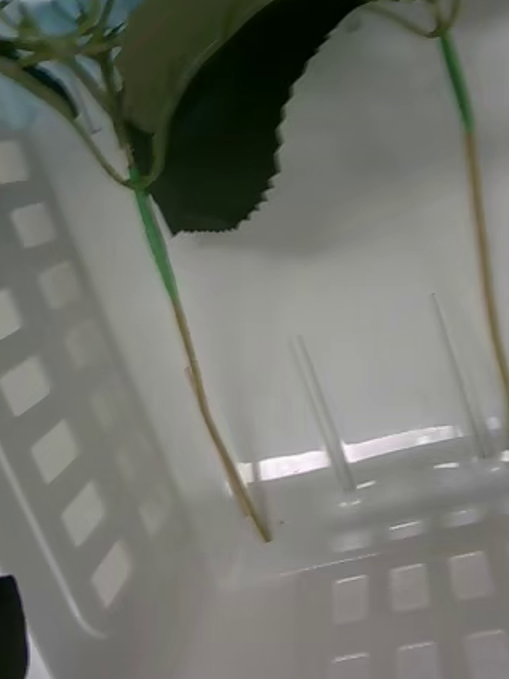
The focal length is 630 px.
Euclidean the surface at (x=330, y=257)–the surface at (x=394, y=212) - 0.030 meters.
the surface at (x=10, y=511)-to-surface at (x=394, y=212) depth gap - 0.036 meters.
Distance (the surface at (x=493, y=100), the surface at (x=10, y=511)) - 0.215 meters.
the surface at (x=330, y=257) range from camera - 0.247 meters.
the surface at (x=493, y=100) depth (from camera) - 0.218 meters.
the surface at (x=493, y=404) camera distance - 0.254 meters.
